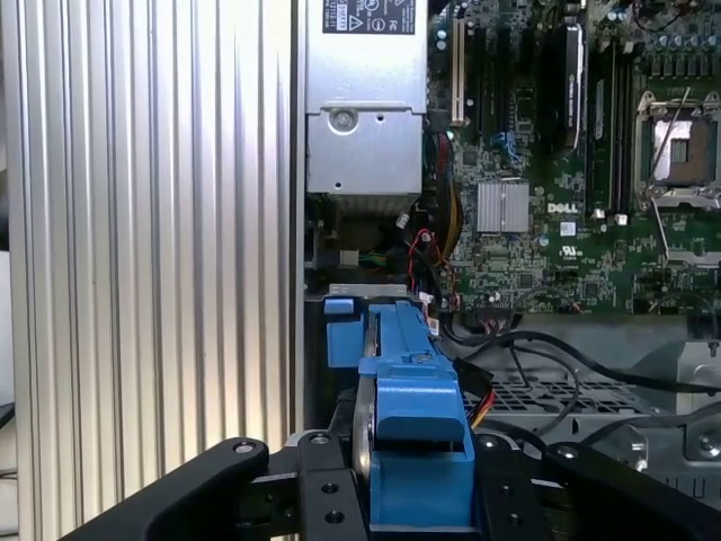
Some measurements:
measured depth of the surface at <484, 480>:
9 centimeters
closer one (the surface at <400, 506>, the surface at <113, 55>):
the surface at <400, 506>
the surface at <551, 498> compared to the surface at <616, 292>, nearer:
the surface at <551, 498>
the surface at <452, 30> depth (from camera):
37 centimeters
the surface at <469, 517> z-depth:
10 centimeters
